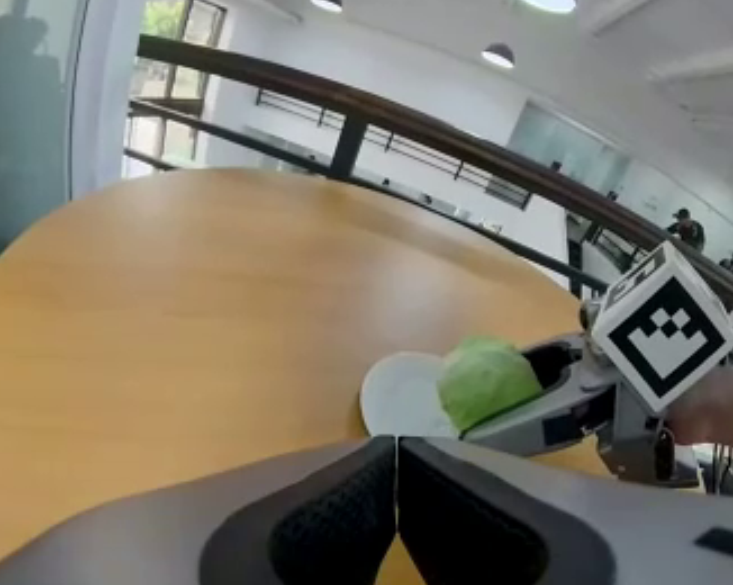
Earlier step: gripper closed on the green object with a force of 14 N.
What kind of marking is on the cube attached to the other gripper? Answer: A black-and-white square fiducial marker pattern.
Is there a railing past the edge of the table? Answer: Yes, a dark railing runs behind the table.
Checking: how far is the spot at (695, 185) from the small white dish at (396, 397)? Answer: 8.15 metres
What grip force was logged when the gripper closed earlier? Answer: 14 N.
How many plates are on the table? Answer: Just one.
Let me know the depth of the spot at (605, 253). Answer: 5.34 metres
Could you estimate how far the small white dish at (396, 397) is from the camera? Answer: 0.31 metres
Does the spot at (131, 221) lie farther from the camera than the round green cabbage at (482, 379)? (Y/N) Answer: Y
